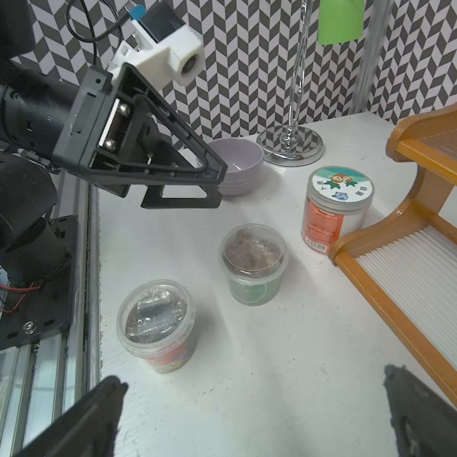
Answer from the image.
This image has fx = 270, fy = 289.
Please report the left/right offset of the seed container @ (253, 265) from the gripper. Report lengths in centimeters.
right by 1.6 cm
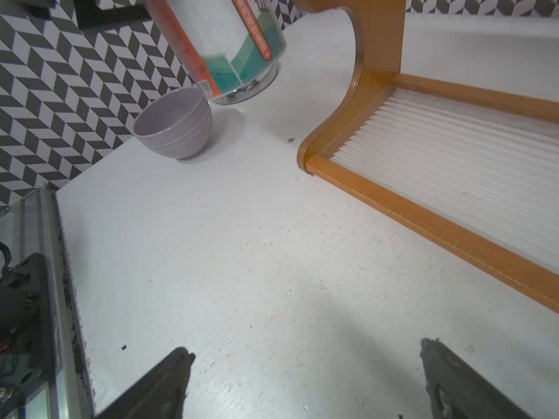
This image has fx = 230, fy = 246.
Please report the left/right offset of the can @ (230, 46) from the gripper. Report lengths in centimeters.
left by 4.9 cm
